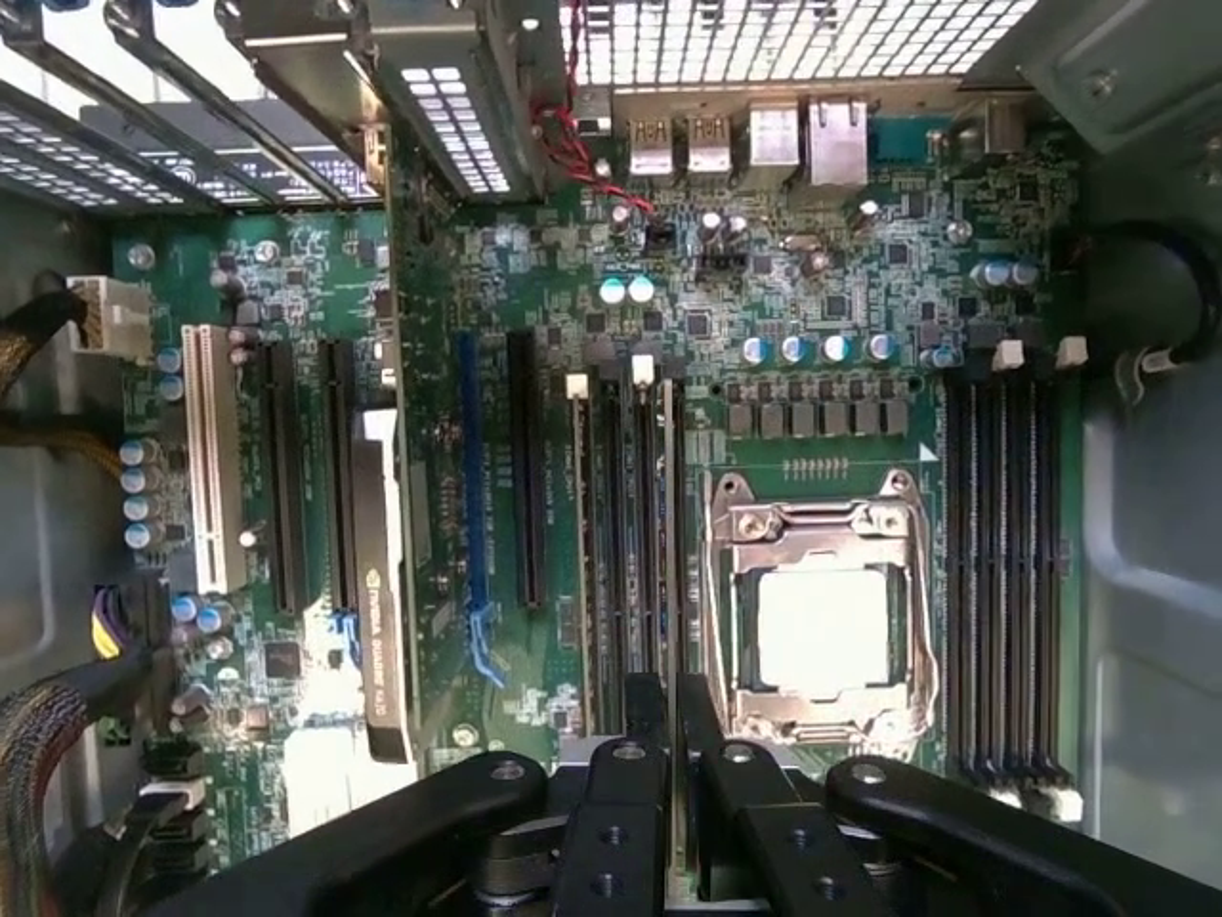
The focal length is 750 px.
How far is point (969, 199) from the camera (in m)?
0.247
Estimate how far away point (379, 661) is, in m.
0.184
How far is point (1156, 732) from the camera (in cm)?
22.3
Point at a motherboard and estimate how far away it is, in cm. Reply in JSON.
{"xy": [478, 467], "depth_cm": 25.2}
